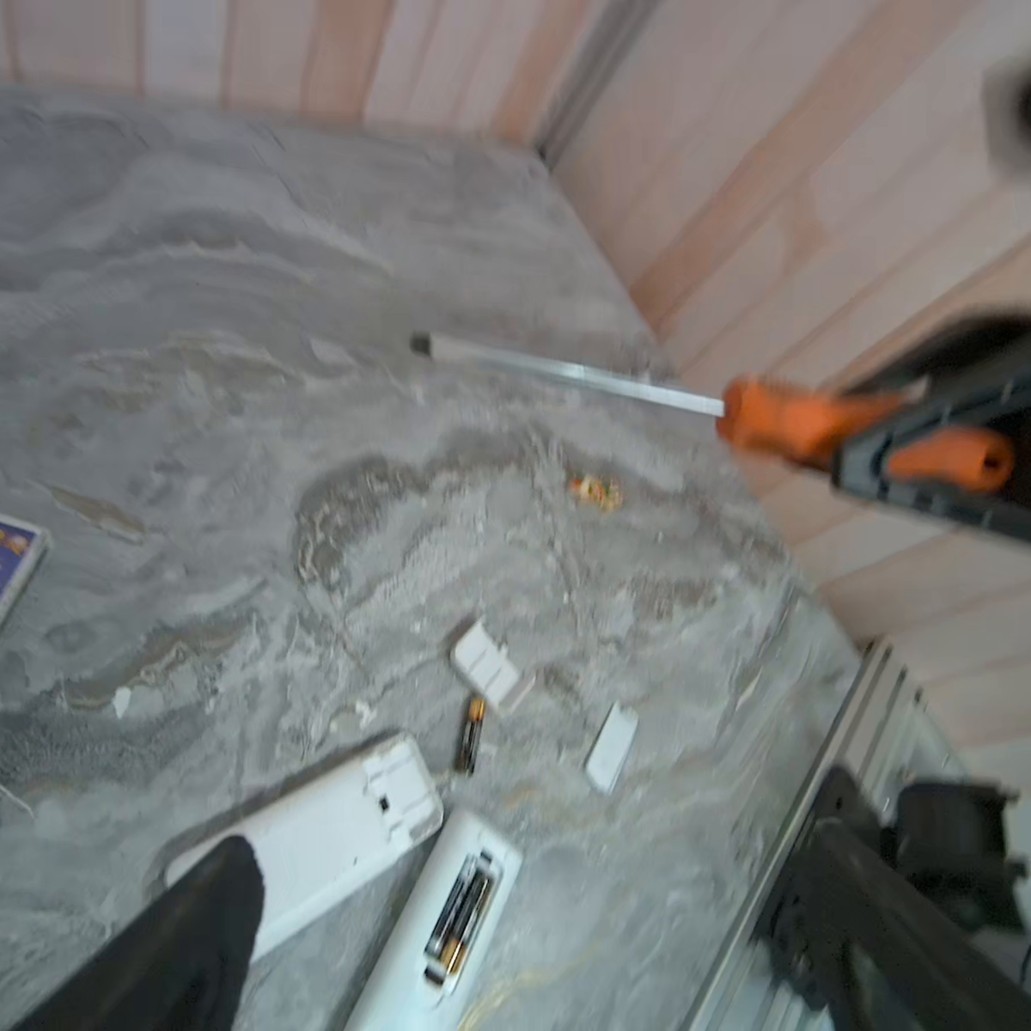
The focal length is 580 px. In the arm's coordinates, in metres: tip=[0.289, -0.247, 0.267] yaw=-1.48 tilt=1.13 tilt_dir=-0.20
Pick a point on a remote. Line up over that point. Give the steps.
Remote: at (476, 834)
Where the gripper would land: (240, 917)
Gap right in the picture ≈ 0.112 m
Gap up in the picture ≈ 0.038 m
Picture right, in the arm's axes = (cos(yaw), sin(yaw)) = (cos(-1.48), sin(-1.48)) = (0.091, -0.996)
Picture up, in the arm's axes = (-sin(yaw), cos(yaw)) = (0.996, 0.091)
Move = gap right · picture right + gap up · picture up = 0.112 · (0.091, -0.996) + 0.038 · (0.996, 0.091) = (0.048, -0.108) m
Goal = tip + move = (0.289, -0.247) + (0.048, -0.108) = (0.337, -0.355) m
Length of the move = √(0.048² + (-0.108)²) = 0.118 m
Lined up already (within 0.02 m)? 0.118 ≥ 0.02, so no
